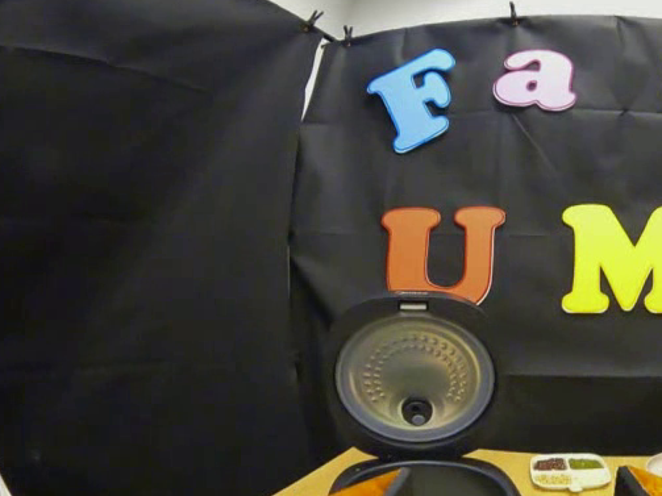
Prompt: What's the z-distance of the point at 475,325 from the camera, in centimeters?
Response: Somewhere near 43.8 cm.

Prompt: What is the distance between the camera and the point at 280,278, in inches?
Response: Approximately 44.9 in.

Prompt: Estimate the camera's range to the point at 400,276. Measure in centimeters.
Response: It's about 104.1 cm away.

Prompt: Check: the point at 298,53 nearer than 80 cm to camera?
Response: No.

